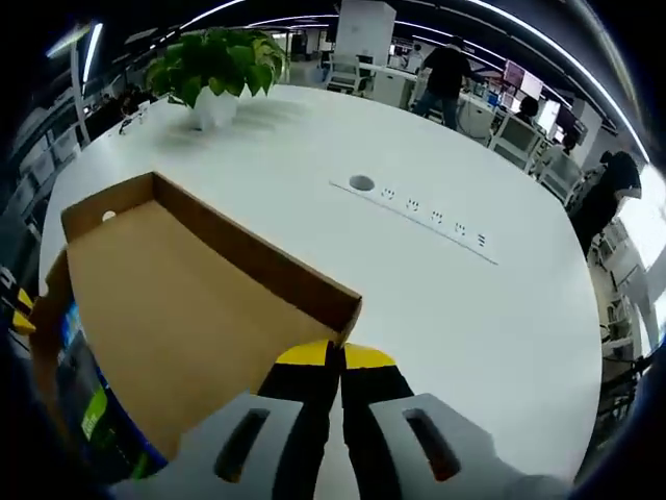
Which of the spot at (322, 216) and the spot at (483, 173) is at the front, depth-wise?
The spot at (322, 216).

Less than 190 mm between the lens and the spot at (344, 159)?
No.

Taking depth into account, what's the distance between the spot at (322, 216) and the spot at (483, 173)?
460 mm.

